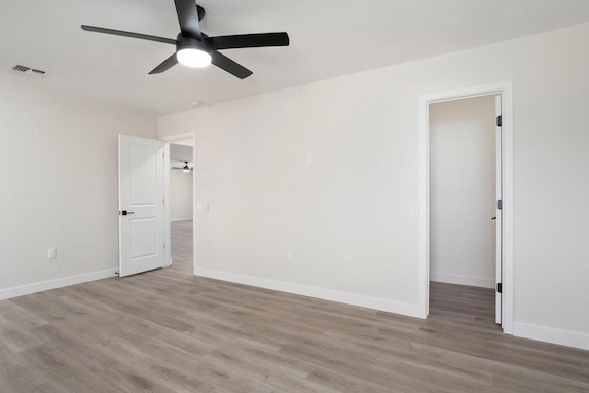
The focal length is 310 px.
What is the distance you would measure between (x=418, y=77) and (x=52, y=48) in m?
3.54

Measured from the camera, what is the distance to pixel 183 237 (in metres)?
8.82

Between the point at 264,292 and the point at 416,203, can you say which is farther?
the point at 264,292

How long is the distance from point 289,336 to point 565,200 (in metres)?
2.60

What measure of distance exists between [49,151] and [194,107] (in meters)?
2.05

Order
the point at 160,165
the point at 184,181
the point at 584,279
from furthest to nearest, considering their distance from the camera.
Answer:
1. the point at 184,181
2. the point at 160,165
3. the point at 584,279

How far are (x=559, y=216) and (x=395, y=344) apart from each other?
1739 mm

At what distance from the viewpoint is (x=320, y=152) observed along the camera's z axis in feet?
12.4

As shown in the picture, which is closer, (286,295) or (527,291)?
(527,291)

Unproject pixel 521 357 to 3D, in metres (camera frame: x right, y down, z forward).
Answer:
(1.74, 1.24, 2.41)

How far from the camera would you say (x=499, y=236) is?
2.93 m

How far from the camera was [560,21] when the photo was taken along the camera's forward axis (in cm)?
254

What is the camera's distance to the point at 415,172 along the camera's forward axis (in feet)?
10.6

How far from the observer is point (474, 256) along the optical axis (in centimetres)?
436

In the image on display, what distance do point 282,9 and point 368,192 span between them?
1.98 m

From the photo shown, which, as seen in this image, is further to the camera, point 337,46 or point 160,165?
point 160,165

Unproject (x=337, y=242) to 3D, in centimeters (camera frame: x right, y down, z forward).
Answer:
(51, 54, 367)

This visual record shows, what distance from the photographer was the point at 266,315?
3.23 m

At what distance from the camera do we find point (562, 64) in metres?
2.67

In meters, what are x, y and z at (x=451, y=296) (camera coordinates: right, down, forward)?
(1.94, 1.24, 3.86)

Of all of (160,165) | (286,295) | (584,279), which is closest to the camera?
(584,279)

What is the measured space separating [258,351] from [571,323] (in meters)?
2.59

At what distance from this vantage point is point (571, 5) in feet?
7.64
